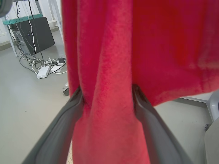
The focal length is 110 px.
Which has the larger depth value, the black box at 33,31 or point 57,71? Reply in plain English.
From the camera's viewpoint, the farther of the black box at 33,31 and point 57,71 is the black box at 33,31.
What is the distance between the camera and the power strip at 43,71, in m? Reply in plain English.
The power strip at 43,71 sits 1.178 metres from the camera.
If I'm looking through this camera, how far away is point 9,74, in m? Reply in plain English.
In this image, the depth of point 9,74 is roughly 1.246 metres.
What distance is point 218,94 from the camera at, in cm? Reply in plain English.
From the lens, point 218,94 is about 57.9 centimetres away.
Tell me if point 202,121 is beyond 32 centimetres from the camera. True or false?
True.
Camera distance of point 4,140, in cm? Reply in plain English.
Seen from the camera, point 4,140 lies at a depth of 61.9 centimetres.
